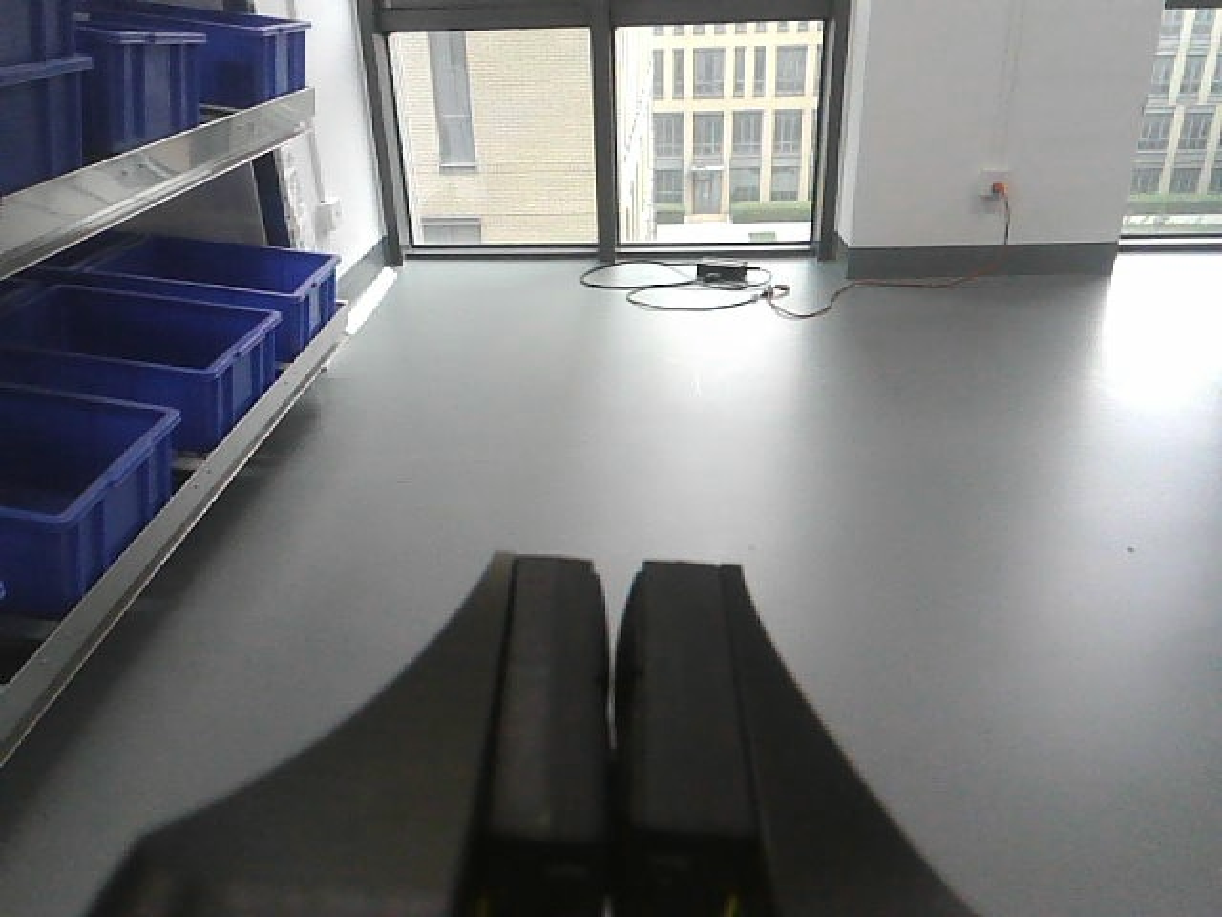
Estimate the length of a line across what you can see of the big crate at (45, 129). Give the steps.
Actual size ≈ 15.1 cm
Edges: (45, 63), (45, 178)
Size in pixels = 178 − 63 = 115 px
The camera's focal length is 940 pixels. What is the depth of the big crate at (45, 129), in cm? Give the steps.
Distance from the camera = focal length × actual size / size in pixels = 940 × 15.1 / 115 = 123.4 cm
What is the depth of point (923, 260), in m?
3.279
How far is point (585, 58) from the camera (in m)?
3.431
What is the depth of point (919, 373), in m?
2.504
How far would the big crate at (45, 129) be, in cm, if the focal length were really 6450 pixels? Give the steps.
Distance from the camera = focal length × actual size / size in pixels = 6450 × 15.1 / 115 = 846.9 cm
